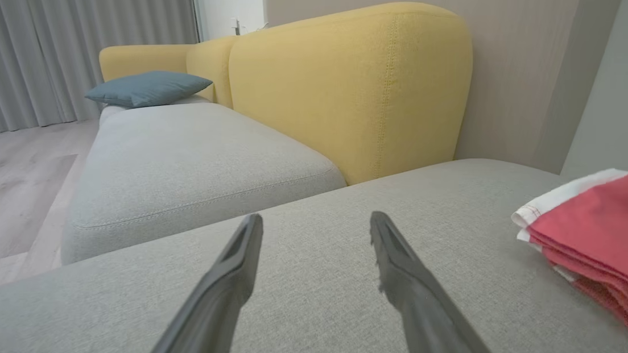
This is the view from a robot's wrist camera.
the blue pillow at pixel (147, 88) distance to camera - 1.395 m
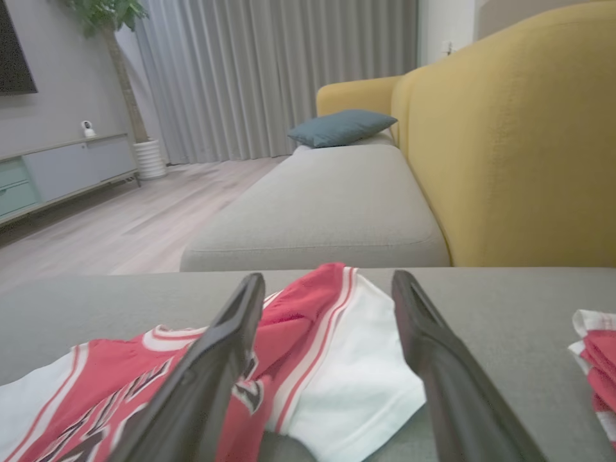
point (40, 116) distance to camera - 2.581 m
